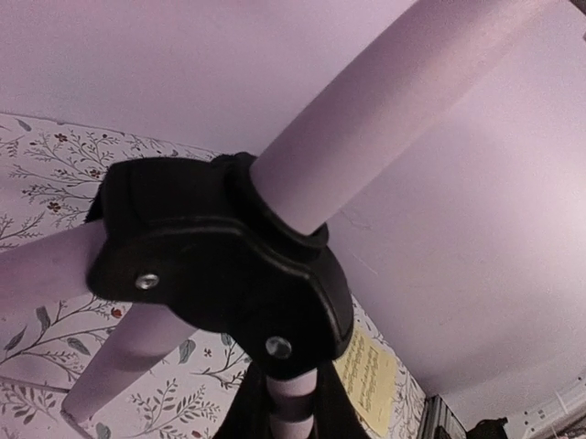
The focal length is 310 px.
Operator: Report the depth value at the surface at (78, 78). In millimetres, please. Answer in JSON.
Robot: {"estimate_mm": 318}
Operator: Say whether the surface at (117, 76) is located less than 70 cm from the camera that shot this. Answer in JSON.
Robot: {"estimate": true}
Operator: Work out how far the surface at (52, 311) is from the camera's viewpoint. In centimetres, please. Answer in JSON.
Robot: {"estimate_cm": 20.3}
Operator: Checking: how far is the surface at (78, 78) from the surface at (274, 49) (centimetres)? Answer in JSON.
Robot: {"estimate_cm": 33.0}
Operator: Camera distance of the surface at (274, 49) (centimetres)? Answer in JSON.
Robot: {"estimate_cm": 50.0}
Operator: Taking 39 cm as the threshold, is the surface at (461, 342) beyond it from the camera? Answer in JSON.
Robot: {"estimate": true}
